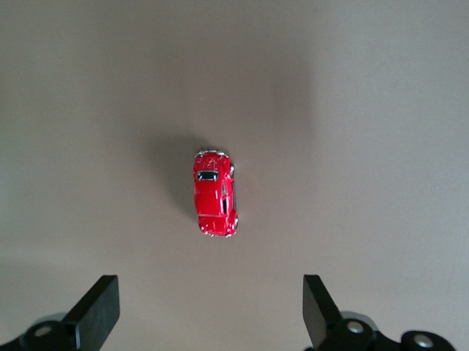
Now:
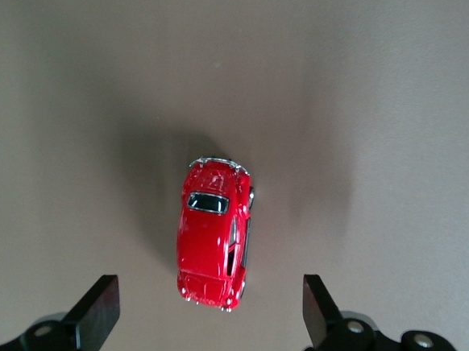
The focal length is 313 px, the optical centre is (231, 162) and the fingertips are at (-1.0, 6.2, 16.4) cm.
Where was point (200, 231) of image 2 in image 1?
[206, 192]
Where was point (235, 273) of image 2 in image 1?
[229, 212]
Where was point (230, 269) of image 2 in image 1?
[225, 210]
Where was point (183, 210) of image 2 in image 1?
[195, 182]
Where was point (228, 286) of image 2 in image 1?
[226, 221]
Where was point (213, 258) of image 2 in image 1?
[215, 205]
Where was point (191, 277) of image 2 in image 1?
[205, 218]
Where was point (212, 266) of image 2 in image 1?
[215, 210]
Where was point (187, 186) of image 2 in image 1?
[195, 168]
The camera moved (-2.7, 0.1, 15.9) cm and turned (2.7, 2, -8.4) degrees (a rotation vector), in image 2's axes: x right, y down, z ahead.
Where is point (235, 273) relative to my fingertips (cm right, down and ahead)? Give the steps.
Match in image 1: (229, 212)
Lens distortion: small
Without the rotation = (229, 212) rotated by (-2.7, -2, 8.4) degrees = (210, 226)
Shift in y = 226 - 273 = -47 px
Pixels from centre = 226 - 162 = 64 px
Depth = (focal length * move down - pixels from centre * move ahead) / shift = (313 * 0.1 - 64 * 15.9) / (-47) = (31.3 - 1017.6) / (-47) = -986.3 / (-47) = 21.0 cm
Right of the camera = (x - centre x) * depth / focal length = (235 - 231) * 21.0 / 313 = 0.3 cm
Down from the camera = (y - centre y) * depth / focal length = (273 - 162) * 21.0 / 313 = 7.4 cm
Offset = (right, down, depth) - fingertips = (0.3, 7.4, 21.0) - (-1.0, 6.2, 16.4) = (1.3, 1.2, 4.6) cm
Between the fingers? no
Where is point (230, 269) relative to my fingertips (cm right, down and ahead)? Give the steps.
Match in image 1: (225, 210)
Lens distortion: small
Without the rotation = (225, 210) rotated by (-2.7, -2, 8.4) degrees = (206, 223)
Shift in y = 223 - 269 = -46 px
Pixels from centre = 223 - 162 = 61 px
Depth = (focal length * move down - pixels from centre * move ahead) / shift = (313 * 0.1 - 61 * 15.9) / (-46) = (31.3 - 969.9) / (-46) = -938.6 / (-46) = 20.4 cm
Right of the camera = (x - centre x) * depth / focal length = (230 - 231) * 20.4 / 313 = -0.1 cm
Down from the camera = (y - centre y) * depth / focal length = (269 - 162) * 20.4 / 313 = 7.0 cm
Offset = (right, down, depth) - fingertips = (-0.1, 7.0, 20.4) - (-1.0, 6.2, 16.4) = (0.9, 0.8, 4.0) cm
Between the fingers? no
